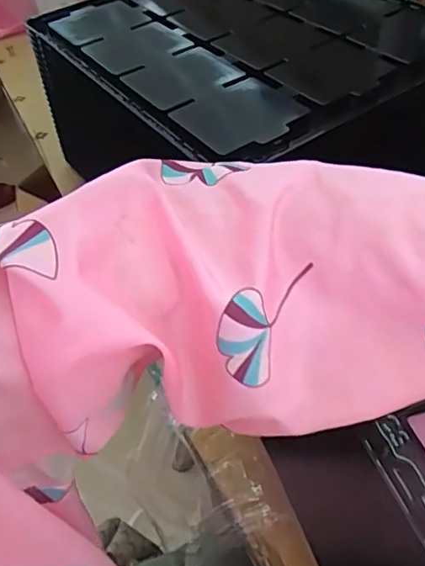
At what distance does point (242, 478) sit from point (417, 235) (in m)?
0.287

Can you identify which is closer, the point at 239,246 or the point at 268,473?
the point at 239,246

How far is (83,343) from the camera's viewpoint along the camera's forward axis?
17.4cm

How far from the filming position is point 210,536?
0.581m

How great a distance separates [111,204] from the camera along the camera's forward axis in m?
0.194

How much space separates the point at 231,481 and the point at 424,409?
0.226m

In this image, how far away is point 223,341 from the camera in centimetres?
20.8

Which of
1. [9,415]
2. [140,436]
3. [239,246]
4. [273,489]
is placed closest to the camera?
[9,415]

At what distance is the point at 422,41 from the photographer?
512mm

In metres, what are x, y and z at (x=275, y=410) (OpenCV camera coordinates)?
(0.026, 0.052, 0.220)

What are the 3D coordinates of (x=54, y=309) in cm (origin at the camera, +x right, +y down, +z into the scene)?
(-5.2, 0.8, 16.9)

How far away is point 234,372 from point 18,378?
0.083 meters

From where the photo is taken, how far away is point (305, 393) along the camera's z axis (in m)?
0.225

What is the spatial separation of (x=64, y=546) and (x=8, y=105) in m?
2.010

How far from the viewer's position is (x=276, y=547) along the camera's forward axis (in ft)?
1.335

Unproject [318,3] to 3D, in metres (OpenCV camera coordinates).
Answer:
(0.119, -0.312, 0.557)

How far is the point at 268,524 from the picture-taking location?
1.351 ft

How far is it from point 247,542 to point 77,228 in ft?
1.044

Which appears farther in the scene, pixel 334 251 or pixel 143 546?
pixel 143 546

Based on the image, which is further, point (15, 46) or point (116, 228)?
point (15, 46)

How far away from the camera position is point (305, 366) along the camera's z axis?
0.739 ft

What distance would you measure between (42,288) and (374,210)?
0.131 m

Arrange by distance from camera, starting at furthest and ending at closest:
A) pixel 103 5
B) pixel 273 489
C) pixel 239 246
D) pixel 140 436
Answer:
pixel 103 5 → pixel 140 436 → pixel 273 489 → pixel 239 246
